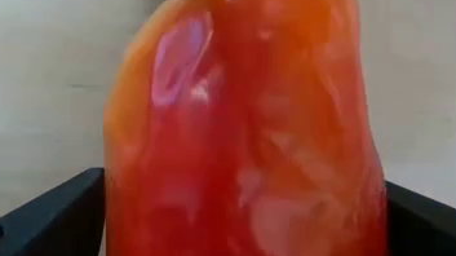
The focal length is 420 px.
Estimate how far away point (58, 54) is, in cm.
12.3
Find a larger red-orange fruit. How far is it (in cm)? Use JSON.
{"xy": [244, 110], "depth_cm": 7.2}
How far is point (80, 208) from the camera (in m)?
0.087
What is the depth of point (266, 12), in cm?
7.6
